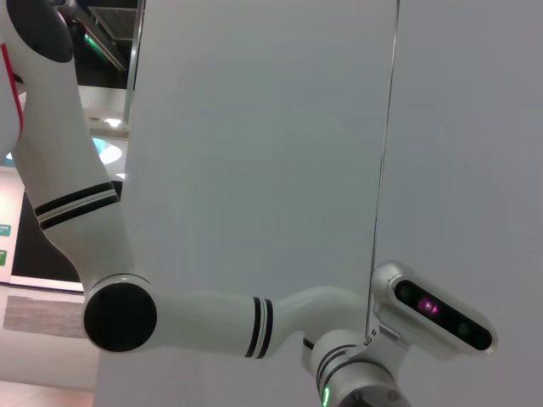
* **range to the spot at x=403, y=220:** 0.783m
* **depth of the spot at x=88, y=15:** 4.725m
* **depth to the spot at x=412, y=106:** 0.795m
